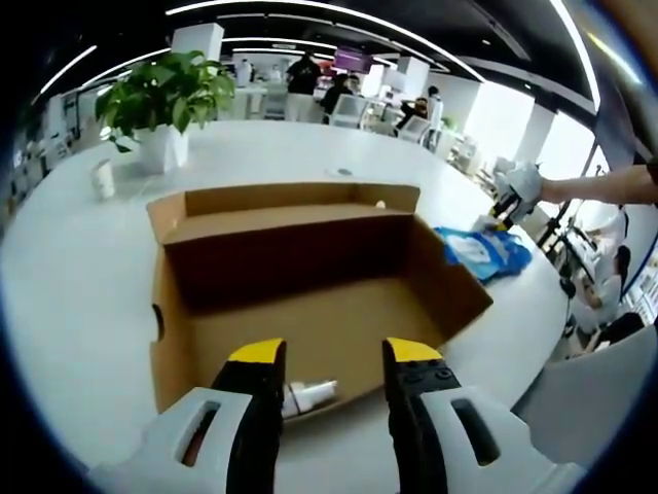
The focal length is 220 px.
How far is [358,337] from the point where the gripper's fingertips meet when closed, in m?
0.111

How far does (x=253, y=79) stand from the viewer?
400.9 centimetres

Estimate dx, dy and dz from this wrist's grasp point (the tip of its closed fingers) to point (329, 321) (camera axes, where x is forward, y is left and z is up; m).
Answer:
(0.105, 0.005, -0.032)

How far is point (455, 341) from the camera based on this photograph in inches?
9.40

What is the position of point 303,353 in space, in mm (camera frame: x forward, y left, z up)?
(196, 33, -106)

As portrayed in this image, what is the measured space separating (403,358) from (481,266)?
313 mm

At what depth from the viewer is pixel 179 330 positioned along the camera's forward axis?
0.462 feet

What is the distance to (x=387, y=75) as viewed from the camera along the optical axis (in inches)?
111.53

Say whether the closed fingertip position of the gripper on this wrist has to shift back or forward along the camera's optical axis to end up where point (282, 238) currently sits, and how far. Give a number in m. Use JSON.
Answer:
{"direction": "forward", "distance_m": 0.085}

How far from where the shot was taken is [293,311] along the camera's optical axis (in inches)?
9.03

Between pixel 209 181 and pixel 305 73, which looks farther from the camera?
pixel 305 73

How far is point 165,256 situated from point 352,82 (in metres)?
3.022

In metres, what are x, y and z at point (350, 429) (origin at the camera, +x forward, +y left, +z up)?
(0.148, -0.012, -0.169)

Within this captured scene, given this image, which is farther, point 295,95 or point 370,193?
point 295,95

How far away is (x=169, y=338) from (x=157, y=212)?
0.117m

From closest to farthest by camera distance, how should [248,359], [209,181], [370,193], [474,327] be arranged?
[248,359], [474,327], [370,193], [209,181]

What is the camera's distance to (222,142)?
572 millimetres

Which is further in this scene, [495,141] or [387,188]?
[495,141]

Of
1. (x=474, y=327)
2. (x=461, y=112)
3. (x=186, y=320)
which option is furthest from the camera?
(x=461, y=112)

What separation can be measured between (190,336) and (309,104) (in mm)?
2936

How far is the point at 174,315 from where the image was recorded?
0.139 meters

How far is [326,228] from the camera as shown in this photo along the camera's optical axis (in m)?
0.228

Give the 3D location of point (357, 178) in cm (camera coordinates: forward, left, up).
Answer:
(52.4, -5.1, 16.8)

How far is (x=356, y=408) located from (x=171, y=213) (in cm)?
28.5

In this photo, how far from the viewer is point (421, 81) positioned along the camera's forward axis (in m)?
4.494

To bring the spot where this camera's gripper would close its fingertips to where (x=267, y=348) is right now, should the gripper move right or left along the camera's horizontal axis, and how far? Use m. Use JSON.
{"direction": "left", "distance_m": 0.032}
